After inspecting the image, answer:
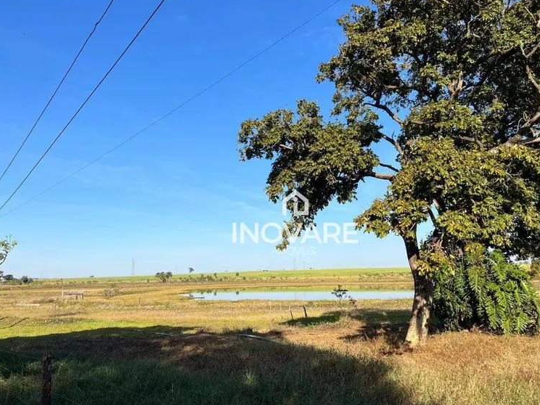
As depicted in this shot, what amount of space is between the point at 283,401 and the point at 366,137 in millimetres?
11310

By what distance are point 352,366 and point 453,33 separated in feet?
41.2

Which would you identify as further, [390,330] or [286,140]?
[390,330]

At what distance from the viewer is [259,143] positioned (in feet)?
54.5

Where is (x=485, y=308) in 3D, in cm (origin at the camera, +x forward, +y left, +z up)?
(1504, -851, -418)

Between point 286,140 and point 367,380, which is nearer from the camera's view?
point 367,380

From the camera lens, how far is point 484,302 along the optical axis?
15087mm

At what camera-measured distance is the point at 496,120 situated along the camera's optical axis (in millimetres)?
15260

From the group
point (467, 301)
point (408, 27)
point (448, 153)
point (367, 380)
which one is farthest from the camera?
point (467, 301)

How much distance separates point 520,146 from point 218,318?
3019 cm

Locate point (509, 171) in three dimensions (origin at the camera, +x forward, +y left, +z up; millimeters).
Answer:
(13791, -8675, 1117)

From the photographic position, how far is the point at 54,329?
29033 millimetres

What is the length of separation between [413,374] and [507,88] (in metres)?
12.4

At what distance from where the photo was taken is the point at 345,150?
558 inches

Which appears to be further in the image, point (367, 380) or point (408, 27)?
point (408, 27)

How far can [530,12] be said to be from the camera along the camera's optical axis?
12.1 meters

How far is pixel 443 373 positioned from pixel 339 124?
10.1 m

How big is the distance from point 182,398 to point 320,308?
3587cm

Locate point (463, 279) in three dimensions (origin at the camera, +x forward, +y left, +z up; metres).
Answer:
(16.63, -8.45, -3.34)

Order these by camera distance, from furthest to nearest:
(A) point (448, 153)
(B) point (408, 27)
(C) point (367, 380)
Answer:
(B) point (408, 27), (A) point (448, 153), (C) point (367, 380)

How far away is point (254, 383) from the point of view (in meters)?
7.62

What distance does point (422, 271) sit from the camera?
39.7 ft

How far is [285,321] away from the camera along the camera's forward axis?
31.3 m
